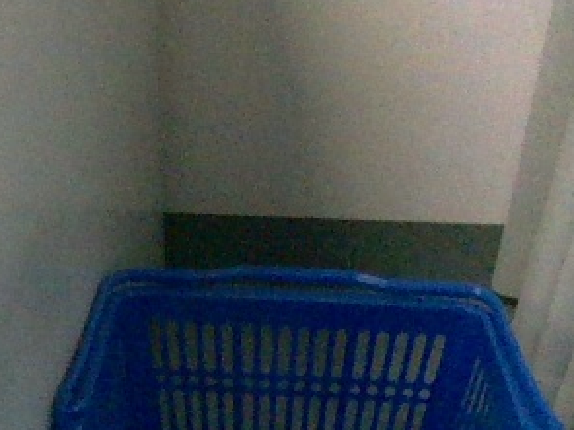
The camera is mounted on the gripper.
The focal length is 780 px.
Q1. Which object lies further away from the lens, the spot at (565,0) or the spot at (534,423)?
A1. spot at (565,0)

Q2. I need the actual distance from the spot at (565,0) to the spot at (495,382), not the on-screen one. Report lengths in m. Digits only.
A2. 0.36

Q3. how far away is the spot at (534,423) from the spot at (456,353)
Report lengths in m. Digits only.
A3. 0.14

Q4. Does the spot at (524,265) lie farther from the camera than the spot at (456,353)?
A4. yes

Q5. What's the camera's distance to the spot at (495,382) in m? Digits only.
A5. 0.58

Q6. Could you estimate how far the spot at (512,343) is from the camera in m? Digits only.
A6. 0.57

